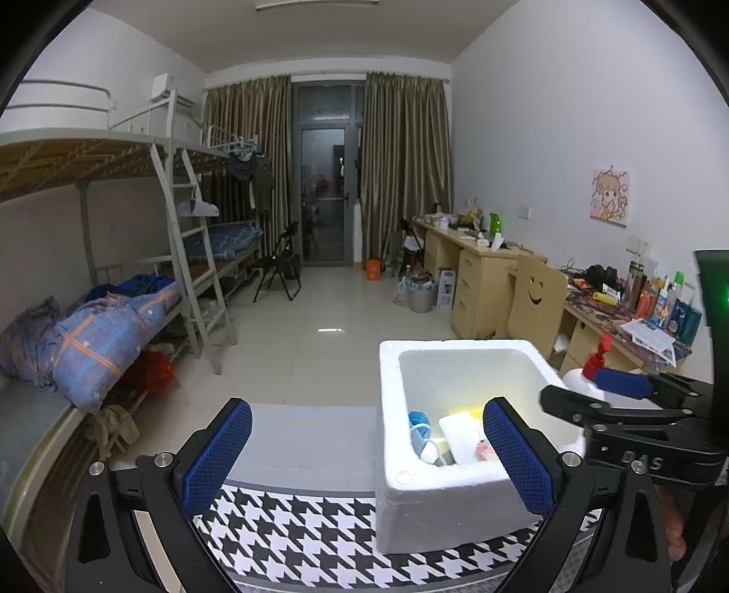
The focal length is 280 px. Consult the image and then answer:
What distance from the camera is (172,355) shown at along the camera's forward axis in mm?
1553

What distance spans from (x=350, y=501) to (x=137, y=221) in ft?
9.65

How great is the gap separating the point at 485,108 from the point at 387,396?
3152mm

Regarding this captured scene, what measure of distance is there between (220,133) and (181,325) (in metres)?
2.57

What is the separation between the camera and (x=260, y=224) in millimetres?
3279

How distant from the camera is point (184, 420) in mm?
1213

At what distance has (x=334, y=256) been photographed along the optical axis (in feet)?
12.50

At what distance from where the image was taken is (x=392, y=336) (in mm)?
2152

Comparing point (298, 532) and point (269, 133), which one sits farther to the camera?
point (269, 133)

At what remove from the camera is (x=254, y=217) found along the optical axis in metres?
3.20

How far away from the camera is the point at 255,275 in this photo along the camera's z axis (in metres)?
3.30

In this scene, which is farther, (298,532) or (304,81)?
(304,81)

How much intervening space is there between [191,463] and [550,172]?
2.20 meters

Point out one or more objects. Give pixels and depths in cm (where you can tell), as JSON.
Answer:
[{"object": "pale tiled floor", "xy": [330, 329], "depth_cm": 223.2}, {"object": "long ceiling lamp", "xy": [334, 2]}]

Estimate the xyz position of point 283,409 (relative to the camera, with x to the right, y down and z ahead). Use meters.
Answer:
(-0.129, 0.142, 0.408)

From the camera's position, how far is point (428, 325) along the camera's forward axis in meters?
2.32

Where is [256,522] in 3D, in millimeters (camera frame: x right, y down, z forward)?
(-122, 226, 233)

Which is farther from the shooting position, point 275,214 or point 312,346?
point 275,214
